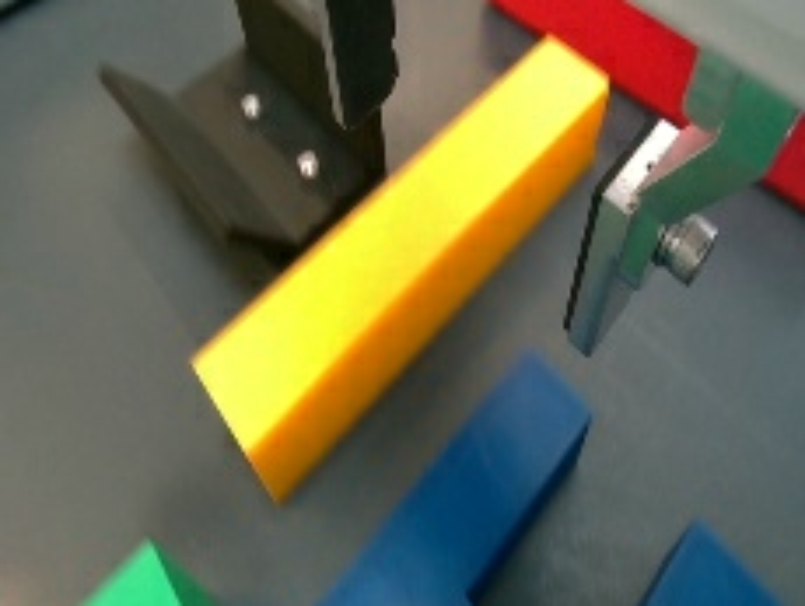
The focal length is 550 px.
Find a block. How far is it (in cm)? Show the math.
Position in the image: (309, 355)
Edge pixels: (233, 433), (595, 71)
Size in the image = √((595 − 233)² + (433 − 71)²) = 512 px
Physical size ≈ 19.7 cm
Depth = focal length × physical size ÷ size in the image = 550 × 19.7 ÷ 512 = 21.2 cm
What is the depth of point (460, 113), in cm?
30.3
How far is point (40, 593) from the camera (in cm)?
19.9
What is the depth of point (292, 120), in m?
0.295
